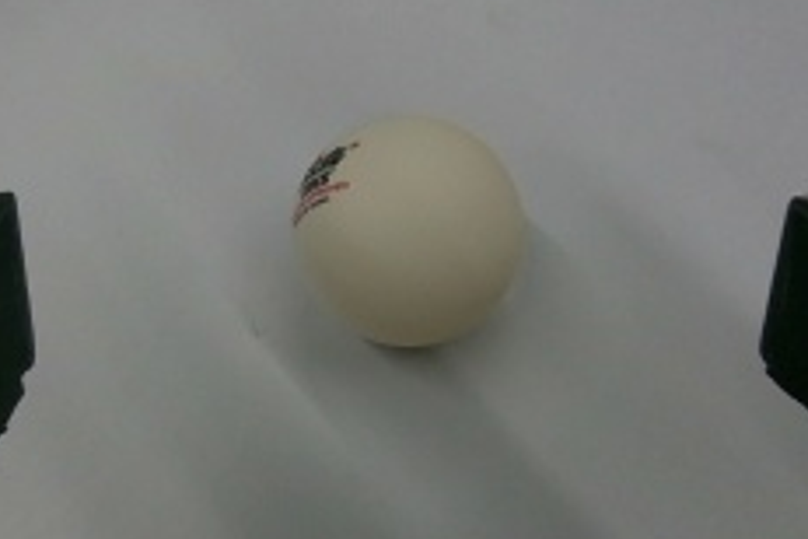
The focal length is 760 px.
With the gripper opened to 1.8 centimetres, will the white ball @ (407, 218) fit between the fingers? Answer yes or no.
no
